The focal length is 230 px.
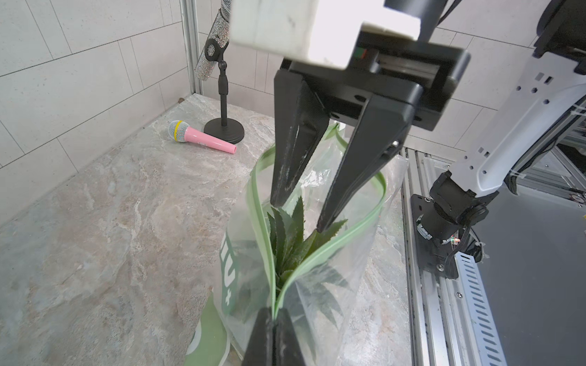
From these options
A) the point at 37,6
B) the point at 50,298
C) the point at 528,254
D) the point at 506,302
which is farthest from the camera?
the point at 528,254

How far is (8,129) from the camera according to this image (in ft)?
1.185

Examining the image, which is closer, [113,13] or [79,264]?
[79,264]

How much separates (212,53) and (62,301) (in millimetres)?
506

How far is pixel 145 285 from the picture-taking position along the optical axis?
35.1 cm

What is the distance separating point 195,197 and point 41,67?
0.339m

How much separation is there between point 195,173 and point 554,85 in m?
0.595

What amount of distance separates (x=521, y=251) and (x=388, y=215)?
0.945ft

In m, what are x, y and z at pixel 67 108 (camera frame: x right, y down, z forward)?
(-0.454, -0.142, 0.439)

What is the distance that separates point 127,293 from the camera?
33.9 cm

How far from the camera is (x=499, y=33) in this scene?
0.569m

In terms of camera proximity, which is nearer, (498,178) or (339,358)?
(339,358)

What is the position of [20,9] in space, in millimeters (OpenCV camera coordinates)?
(-422, -254, 332)

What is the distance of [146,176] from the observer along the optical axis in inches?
19.68

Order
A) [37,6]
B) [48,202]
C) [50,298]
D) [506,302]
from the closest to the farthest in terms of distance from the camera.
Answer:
[50,298], [37,6], [48,202], [506,302]

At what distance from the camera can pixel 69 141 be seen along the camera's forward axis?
0.459 metres

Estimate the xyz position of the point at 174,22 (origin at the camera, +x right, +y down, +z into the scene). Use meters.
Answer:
(-0.337, -0.423, 0.637)

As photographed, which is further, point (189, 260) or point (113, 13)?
point (113, 13)

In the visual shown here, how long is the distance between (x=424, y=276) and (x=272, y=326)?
475 millimetres

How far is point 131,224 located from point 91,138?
0.808 ft

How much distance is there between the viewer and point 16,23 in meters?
0.334

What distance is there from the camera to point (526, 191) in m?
0.716

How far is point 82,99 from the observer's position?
18.16 inches
